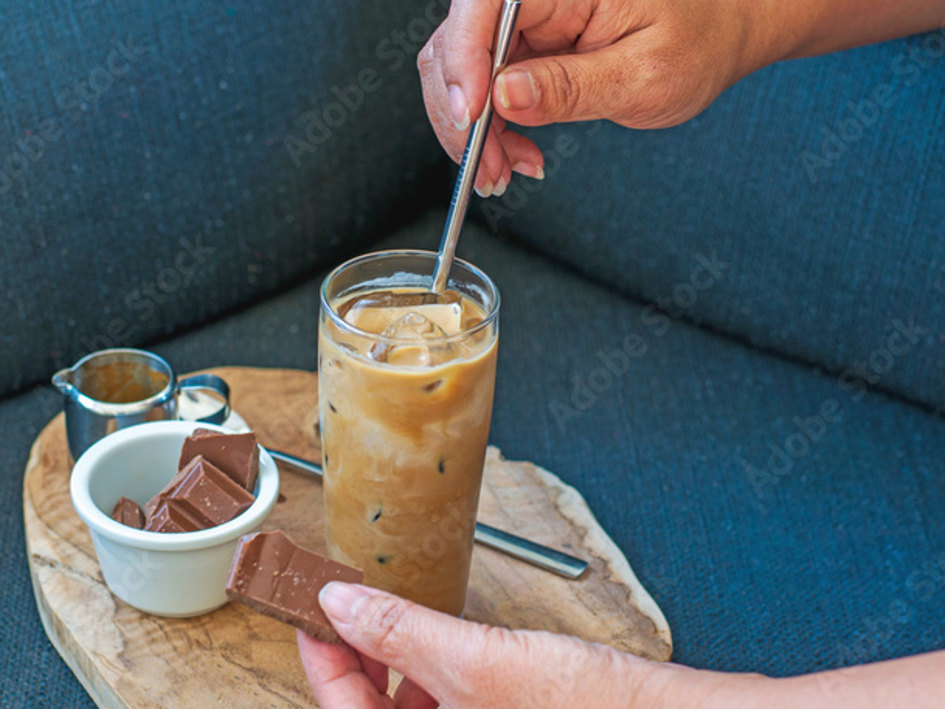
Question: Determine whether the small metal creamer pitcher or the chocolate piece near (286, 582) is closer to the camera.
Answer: The chocolate piece.

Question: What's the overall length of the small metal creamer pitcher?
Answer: 7.2 cm.

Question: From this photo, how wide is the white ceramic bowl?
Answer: 8.2 cm.

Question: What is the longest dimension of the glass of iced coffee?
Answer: 13.6 cm.

